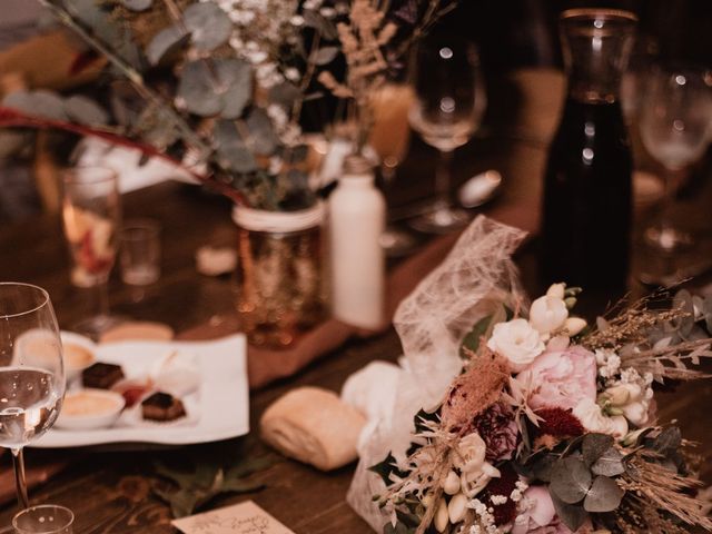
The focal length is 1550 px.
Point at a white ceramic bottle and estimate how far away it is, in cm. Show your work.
Location: (356, 247)
Endpoints: (354, 156), (361, 327)
Apparent size = sqrt((361 - 354)^2 + (327 - 156)^2) = 171 px
Actual size ≈ 16.3 cm
Distance from the camera = focal length * actual size / apparent size = 1550 * 16.3 / 171 = 147.7 cm
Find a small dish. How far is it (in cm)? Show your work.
Location: (90, 409)
Endpoints: (57, 418), (125, 402)
Apparent size = sqrt((125 - 57)^2 + (418 - 402)^2) = 70 px
Actual size ≈ 5.8 cm
Distance from the camera = focal length * actual size / apparent size = 1550 * 5.8 / 70 = 128.4 cm
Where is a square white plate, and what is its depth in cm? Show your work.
Location: (203, 405)
Endpoints: (29, 445), (245, 378)
Apparent size = sqrt((245 - 29)^2 + (445 - 378)^2) = 226 px
Actual size ≈ 19.2 cm
Distance from the camera = focal length * actual size / apparent size = 1550 * 19.2 / 226 = 131.7 cm
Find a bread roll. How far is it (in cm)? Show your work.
Location: (313, 427)
Endpoints: (263, 415), (357, 439)
Apparent size = sqrt((357 - 263)^2 + (439 - 415)^2) = 97 px
Actual size ≈ 8.0 cm
Distance from the camera = focal length * actual size / apparent size = 1550 * 8.0 / 97 = 127.8 cm
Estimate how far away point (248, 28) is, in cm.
136.3
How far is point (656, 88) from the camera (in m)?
1.629
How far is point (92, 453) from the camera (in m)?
1.274
